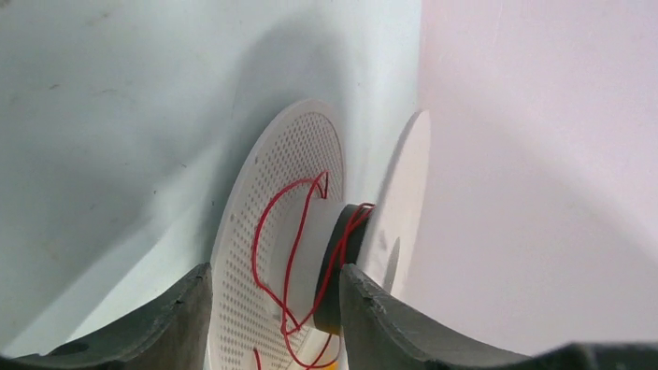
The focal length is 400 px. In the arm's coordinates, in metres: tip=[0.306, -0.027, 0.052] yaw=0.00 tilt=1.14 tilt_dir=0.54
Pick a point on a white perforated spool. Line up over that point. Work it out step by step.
White perforated spool: pixel (296, 151)
Where the gripper would land: (178, 250)
Offset right in the image: about 0.101 m
Offset up in the image: about 0.024 m
Image right, in the arm's axes = (cos(yaw), sin(yaw)) = (cos(0.00), sin(0.00)) = (1.000, 0.000)
Image up, in the arm's axes = (-sin(yaw), cos(yaw)) = (0.000, 1.000)
Move = offset right * image right + offset up * image up = 0.101 * (1.000, 0.000) + 0.024 * (0.000, 1.000) = (0.101, 0.024) m
New position = tip + move = (0.306, -0.027) + (0.101, 0.024) = (0.407, -0.003) m
Distance to move = sqrt(0.101^2 + 0.024^2) = 0.104 m
Lined up already (within 0.02 m)? 0.104 >= 0.02, so no
